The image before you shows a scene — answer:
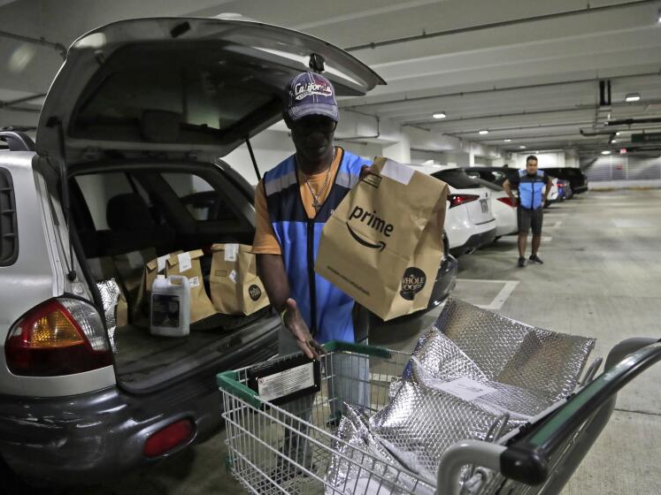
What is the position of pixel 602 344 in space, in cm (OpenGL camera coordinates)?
(217, -77, -393)

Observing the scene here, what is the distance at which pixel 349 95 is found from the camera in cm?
250

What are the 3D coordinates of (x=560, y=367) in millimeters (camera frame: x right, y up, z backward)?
(594, -310, -1271)

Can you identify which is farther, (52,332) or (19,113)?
(19,113)

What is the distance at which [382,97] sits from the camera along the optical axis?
12420mm

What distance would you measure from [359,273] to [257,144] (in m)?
12.1

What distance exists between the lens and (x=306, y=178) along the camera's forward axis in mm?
1743

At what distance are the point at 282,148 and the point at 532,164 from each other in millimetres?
8070

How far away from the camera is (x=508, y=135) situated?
2477 cm

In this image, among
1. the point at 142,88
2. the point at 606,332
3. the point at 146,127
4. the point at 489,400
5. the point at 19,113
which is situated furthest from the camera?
the point at 19,113

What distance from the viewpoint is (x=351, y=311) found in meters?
1.79

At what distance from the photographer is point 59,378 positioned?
5.39 feet

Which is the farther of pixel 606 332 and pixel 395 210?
pixel 606 332

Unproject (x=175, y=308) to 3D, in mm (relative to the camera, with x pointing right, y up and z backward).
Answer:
(-907, -360, -2875)

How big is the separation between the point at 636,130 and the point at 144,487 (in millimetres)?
28337

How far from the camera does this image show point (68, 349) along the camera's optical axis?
1666 mm

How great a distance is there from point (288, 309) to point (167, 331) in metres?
1.49

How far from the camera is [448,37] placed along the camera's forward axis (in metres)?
7.93

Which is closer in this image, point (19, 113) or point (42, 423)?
point (42, 423)

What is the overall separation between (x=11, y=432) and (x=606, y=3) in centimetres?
771

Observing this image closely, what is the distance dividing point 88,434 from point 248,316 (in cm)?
145

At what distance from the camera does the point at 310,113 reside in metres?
1.53

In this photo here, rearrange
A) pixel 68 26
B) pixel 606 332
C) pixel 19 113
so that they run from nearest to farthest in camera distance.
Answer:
pixel 606 332 → pixel 68 26 → pixel 19 113
